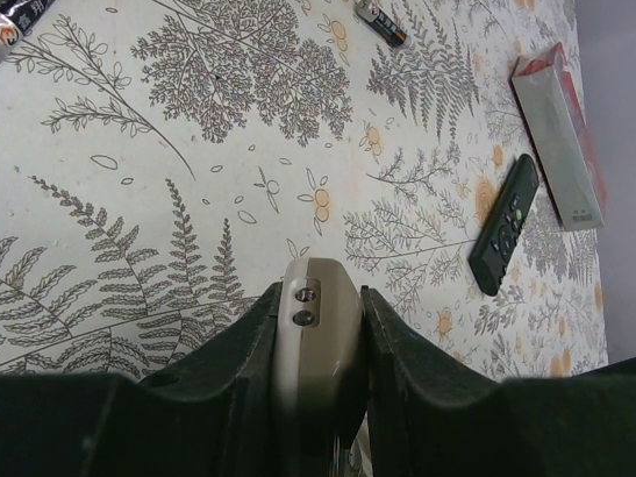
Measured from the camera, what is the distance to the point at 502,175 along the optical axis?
398 mm

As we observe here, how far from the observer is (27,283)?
0.437 feet

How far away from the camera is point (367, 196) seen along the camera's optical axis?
0.834 feet

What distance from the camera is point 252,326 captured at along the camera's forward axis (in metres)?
0.108

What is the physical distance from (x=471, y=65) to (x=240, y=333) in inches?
13.48

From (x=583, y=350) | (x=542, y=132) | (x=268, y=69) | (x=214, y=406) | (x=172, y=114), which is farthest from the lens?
(x=583, y=350)

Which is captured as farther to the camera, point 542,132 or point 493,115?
point 542,132

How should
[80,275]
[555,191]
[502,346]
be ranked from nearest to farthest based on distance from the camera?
[80,275] < [502,346] < [555,191]

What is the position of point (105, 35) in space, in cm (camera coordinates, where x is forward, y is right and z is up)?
(15.6, -7.2, 6.9)

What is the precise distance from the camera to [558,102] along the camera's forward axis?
16.44 inches

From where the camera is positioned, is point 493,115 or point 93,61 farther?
point 493,115

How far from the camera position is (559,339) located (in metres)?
0.477

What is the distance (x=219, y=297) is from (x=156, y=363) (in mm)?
34

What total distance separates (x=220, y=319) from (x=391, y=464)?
119mm

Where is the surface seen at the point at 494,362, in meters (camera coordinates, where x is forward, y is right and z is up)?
(0.355, 0.140, -0.098)

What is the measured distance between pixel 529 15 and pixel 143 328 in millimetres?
525

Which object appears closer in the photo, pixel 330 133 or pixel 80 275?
pixel 80 275

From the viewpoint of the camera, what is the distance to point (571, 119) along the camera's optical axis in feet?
1.396

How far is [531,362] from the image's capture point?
0.414 m

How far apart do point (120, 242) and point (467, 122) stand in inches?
11.38

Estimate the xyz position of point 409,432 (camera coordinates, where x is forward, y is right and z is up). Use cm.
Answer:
(5.6, 1.1, -2.4)

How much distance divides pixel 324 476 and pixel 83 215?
0.107 metres

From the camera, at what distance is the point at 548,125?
1.433ft
